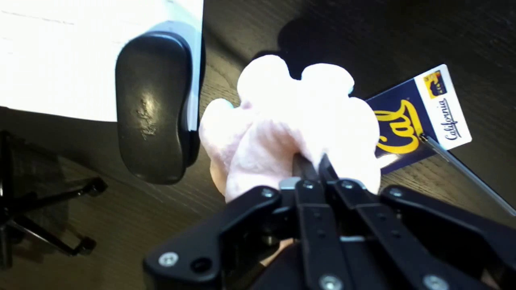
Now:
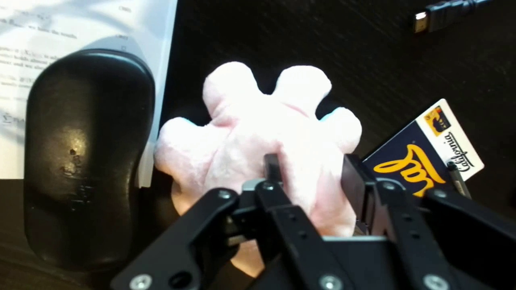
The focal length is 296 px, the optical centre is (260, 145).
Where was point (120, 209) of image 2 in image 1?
[172, 141]
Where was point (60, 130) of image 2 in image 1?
[134, 86]
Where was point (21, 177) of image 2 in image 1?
[116, 119]
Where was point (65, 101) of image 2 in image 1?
[135, 68]
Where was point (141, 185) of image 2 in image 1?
[189, 129]
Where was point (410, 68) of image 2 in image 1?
[402, 26]
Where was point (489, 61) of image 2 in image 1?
[489, 12]
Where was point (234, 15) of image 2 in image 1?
out of view
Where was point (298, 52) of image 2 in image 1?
[298, 21]
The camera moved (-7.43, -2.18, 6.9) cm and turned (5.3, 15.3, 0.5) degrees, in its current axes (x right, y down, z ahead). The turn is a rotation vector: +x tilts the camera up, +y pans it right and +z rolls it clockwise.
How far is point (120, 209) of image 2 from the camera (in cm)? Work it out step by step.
Same point in image 1: (172, 141)
Lens distortion: small
With the camera's turn undone = (172, 141) rotated by (-5.3, -15.3, -0.5) degrees = (76, 171)
Parallax in x = 76 - 120 = -44 px
Pixels from centre = 76 - 260 = -184 px
Depth = (focal length · move right - pixels from centre · move ahead) / parallax = (296 · (-7.43) - (-184) · 6.9) / (-44) = (-2199.28 - (-1269.6)) / (-44) = -929.68 / (-44) = 21.1 cm
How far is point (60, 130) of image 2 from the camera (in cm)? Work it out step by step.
Same point in image 1: (134, 86)
Lens distortion: small
With the camera's turn undone = (134, 86) rotated by (-5.3, -15.3, -0.5) degrees = (28, 108)
Parallax in x = 28 - 60 = -32 px
Pixels from centre = 28 - 260 = -232 px
Depth = (focal length · move right - pixels from centre · move ahead) / parallax = (296 · (-7.43) - (-232) · 6.9) / (-32) = (-2199.28 - (-1600.8)) / (-32) = -598.48 / (-32) = 18.7 cm
